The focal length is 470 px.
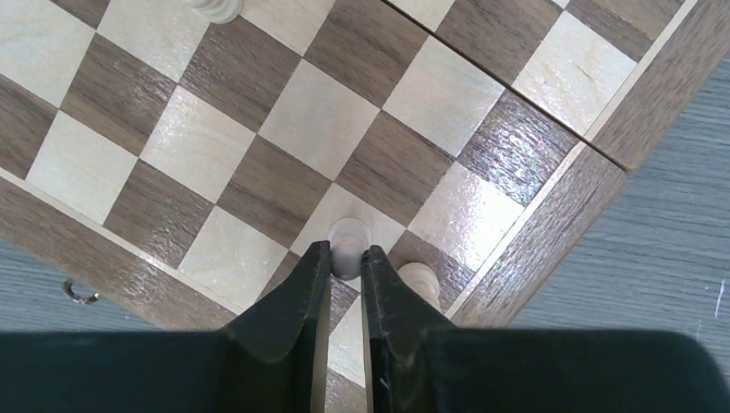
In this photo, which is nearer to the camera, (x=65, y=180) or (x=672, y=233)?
(x=65, y=180)

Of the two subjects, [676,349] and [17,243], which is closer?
[676,349]

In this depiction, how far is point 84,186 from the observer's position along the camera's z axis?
0.163 metres

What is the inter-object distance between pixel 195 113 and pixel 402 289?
0.098 meters

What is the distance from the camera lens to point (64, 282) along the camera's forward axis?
0.197 metres

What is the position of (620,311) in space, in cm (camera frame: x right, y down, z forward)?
(11.0, 4.5, 20.6)

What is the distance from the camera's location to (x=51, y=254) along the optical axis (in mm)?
170

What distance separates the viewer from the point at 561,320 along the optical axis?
20.7cm

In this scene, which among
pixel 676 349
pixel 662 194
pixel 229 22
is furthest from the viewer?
pixel 662 194

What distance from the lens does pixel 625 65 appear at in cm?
15.4

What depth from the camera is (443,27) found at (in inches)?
5.90

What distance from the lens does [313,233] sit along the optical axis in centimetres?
16.8

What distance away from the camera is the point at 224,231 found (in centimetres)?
16.8

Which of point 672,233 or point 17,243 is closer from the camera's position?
point 17,243

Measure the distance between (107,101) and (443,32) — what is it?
0.114 meters

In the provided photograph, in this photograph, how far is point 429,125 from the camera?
0.519ft

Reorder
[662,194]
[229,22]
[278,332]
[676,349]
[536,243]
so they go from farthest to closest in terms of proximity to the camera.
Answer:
1. [662,194]
2. [536,243]
3. [229,22]
4. [278,332]
5. [676,349]

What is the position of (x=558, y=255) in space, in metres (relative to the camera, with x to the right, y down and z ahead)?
(0.070, 0.018, 0.171)

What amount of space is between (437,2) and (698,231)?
5.73 inches

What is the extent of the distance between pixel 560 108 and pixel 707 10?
0.054m

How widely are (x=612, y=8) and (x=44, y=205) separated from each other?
204mm

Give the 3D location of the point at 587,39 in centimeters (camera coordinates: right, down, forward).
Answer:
(7.2, -5.4, 15.2)

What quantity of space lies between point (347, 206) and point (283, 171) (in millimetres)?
25
